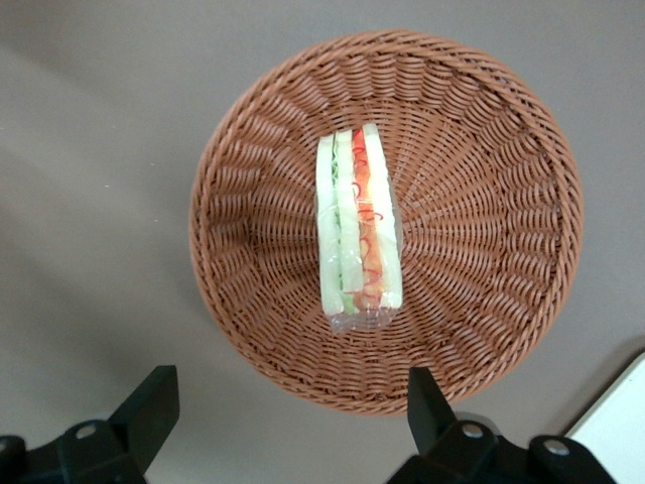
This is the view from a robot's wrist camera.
Could you estimate how far point (615,300) is from the camera?
A: 24.6 inches
B: 13.7 inches
B
Along the viewing direction, how far away is point (613,74)?
A: 12.2 inches
B: 17.3 inches
A
How far away does point (201,140) sit from the point where this was shot?
A: 6.1 inches
B: 13.4 inches
C: 1.3 inches
D: 2.8 inches
B
Please report the distance between the lens and point (467,280).
A: 13.2 inches
B: 2.8 inches
C: 28.7 inches
D: 6.1 inches
A
the depth at point (232,116)?
A: 11.0 inches
B: 24.6 inches
C: 7.4 inches
D: 16.5 inches
A
How far is point (201,140) from point (613,74)?
A: 13.5 inches
B: 27.8 inches
A
Can you measure point (238,183) to point (232,116)?
A: 4.3 inches
B: 2.2 inches
B
